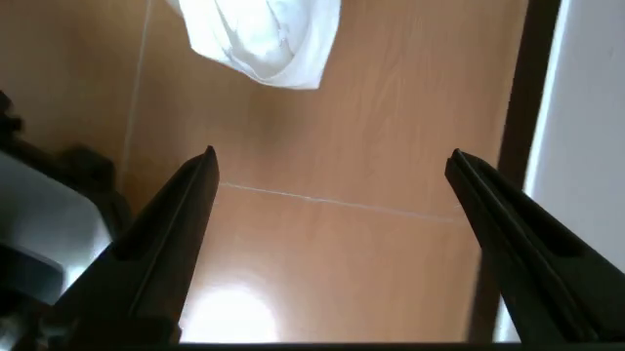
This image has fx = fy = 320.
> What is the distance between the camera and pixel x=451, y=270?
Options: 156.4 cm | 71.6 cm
71.6 cm
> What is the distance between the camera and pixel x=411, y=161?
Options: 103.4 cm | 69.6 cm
69.6 cm
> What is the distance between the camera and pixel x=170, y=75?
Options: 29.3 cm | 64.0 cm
64.0 cm
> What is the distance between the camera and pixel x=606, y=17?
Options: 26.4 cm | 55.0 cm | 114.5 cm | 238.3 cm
55.0 cm
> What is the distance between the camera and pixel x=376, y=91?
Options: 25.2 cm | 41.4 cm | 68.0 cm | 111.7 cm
68.0 cm
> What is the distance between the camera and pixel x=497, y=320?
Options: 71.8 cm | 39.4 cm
71.8 cm
